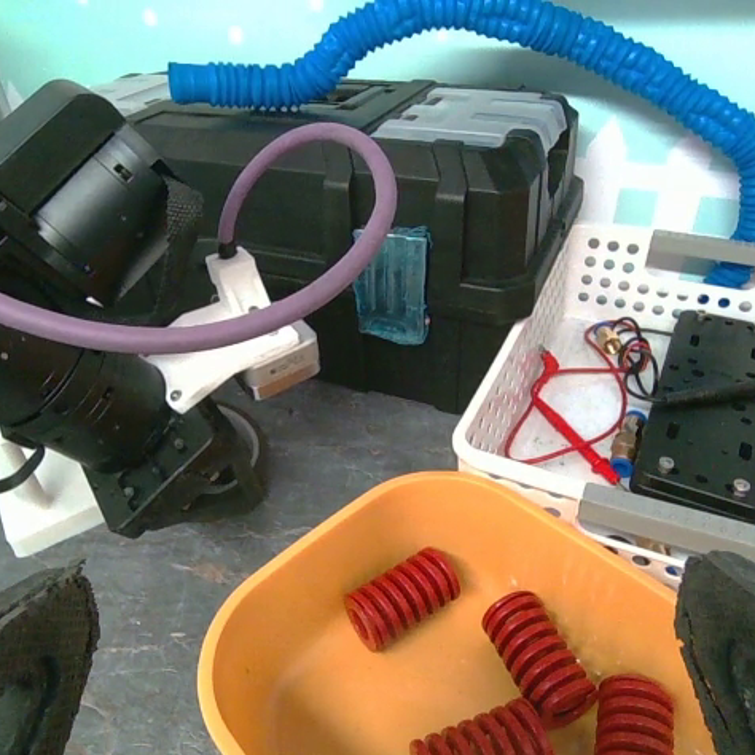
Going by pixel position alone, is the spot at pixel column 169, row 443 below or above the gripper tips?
In the image, the spot at pixel column 169, row 443 is above the gripper tips.
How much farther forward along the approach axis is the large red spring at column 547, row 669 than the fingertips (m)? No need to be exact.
About 0.11 m along the axis.
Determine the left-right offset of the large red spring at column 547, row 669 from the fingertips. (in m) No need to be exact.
For the large red spring at column 547, row 669: 0.07 m to the right.
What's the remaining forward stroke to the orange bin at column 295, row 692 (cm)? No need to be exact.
The orange bin at column 295, row 692: 11 cm.
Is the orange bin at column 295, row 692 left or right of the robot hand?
Left, that's it.
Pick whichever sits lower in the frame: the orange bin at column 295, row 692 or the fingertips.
The orange bin at column 295, row 692 is lower in the frame.
